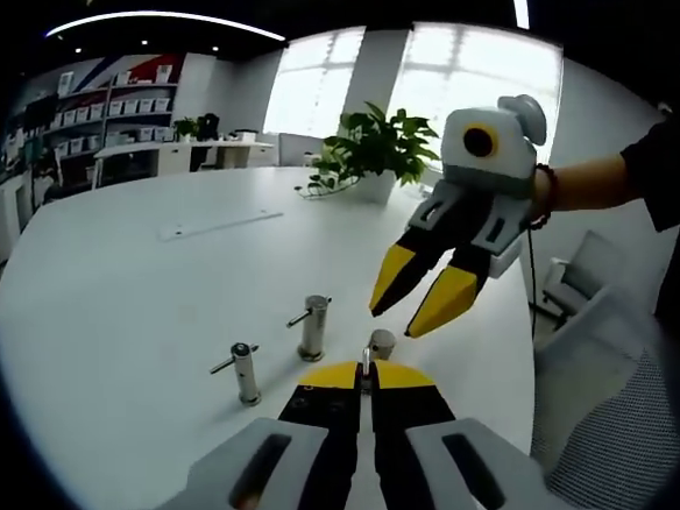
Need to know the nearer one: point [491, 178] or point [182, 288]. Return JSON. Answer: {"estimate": "point [491, 178]"}
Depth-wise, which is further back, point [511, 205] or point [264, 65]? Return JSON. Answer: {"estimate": "point [264, 65]"}
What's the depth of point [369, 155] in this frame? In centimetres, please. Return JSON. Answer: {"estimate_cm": 77}
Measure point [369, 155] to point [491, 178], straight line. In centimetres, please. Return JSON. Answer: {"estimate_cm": 68}
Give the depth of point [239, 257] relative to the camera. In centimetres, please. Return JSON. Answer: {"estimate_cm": 36}
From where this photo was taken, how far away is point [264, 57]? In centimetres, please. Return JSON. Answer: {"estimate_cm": 360}
